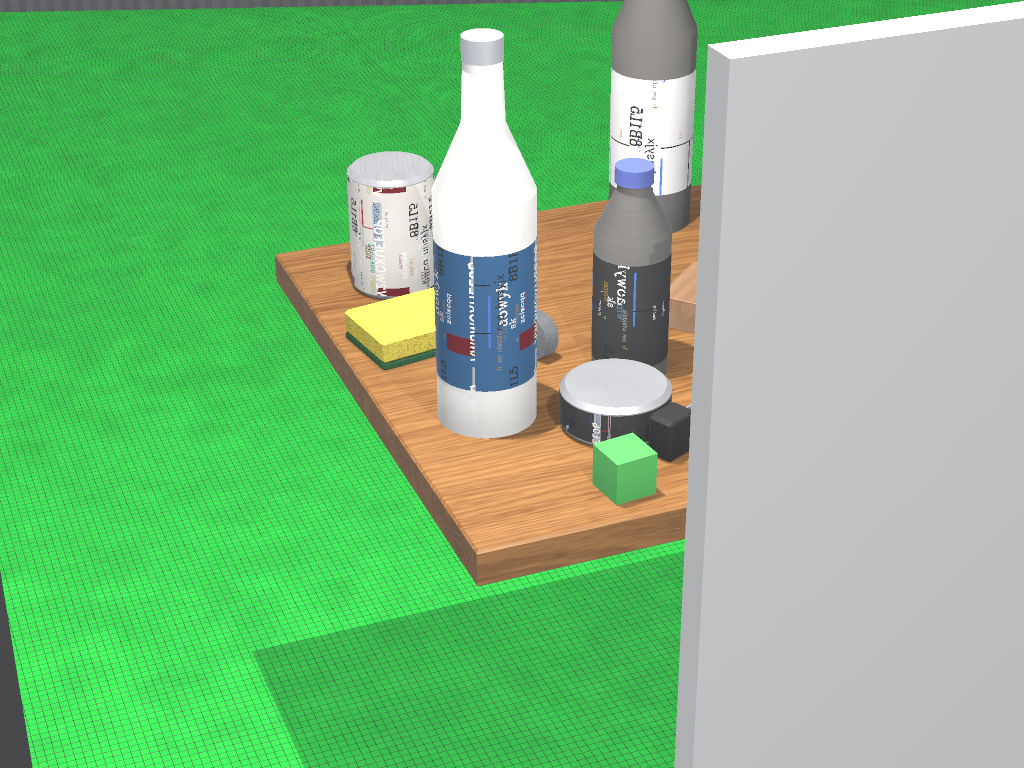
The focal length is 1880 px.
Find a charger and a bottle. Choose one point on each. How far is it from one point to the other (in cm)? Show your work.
Charger: pixel (670, 431), depth ≈ 136.8 cm
Bottle: pixel (485, 260), depth ≈ 134.3 cm
Gap across the image ≈ 18.2 cm
Depth gap = 136.8 - 134.3 = 2.5 cm
Distance = √(gap across the image² + depth gap²) = √(18.2² + 2.5²) = 18.4 cm
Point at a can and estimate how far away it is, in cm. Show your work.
Pixel: (391, 223)
Edges: (390, 151), (390, 298)
Size in pixels = 298 - 151 = 147 px
Physical size ≈ 12.6 cm
Depth = focal length × physical size / size in pixels = 1880 × 12.6 / 147 = 161.1 cm
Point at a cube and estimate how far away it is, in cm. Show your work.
Pixel: (624, 468)
Edges: (624, 502), (625, 435)
Size in pixels = √((625 - 624)² + (502 - 435)²) = 67 px
Physical size ≈ 4.8 cm
Depth = focal length × physical size / size in pixels = 1880 × 4.8 / 67 = 134.7 cm
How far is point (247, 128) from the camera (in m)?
3.661
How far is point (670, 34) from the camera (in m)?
1.647
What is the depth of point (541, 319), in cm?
150.7
